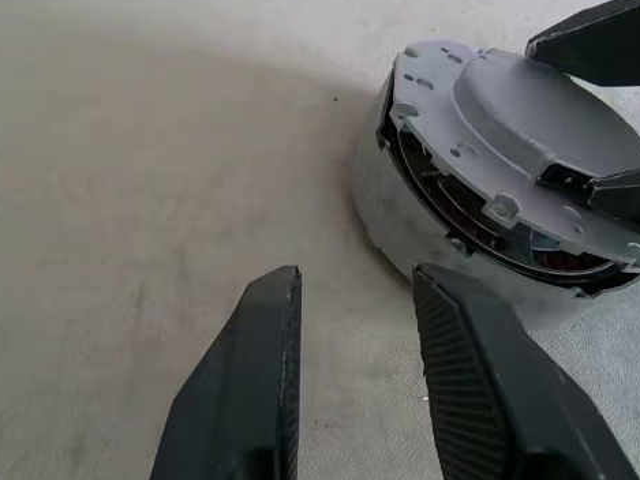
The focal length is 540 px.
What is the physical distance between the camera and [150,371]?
0.128 m

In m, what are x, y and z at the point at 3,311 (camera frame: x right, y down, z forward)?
(-0.076, 0.017, 0.125)

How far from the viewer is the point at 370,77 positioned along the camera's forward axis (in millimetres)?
216

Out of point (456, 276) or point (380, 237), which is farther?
point (380, 237)

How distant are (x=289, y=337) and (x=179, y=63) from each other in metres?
0.145

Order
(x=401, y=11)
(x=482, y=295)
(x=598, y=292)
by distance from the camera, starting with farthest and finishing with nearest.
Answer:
(x=401, y=11), (x=598, y=292), (x=482, y=295)

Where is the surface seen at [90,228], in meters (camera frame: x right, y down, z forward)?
(-0.063, -0.003, 0.144)

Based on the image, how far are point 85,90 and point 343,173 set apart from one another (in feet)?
0.293

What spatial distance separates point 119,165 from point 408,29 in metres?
0.152

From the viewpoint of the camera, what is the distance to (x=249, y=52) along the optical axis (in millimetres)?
202

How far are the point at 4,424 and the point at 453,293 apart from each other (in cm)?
9.9

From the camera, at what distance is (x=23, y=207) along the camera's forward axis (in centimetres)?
14.1

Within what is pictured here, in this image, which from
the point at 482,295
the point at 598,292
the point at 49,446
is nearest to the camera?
the point at 482,295

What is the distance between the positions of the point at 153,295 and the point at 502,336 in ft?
0.315

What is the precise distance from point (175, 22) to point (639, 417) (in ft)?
0.686

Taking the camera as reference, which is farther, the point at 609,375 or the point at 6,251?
the point at 609,375

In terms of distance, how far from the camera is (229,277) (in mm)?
149

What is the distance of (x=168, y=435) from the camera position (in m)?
0.061

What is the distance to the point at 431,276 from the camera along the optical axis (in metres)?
0.092

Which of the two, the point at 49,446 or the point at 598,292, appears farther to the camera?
the point at 598,292

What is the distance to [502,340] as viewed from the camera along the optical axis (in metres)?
0.071

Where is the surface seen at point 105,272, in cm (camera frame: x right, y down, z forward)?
(-5.6, 0.9, 13.8)

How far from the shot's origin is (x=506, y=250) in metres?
0.139
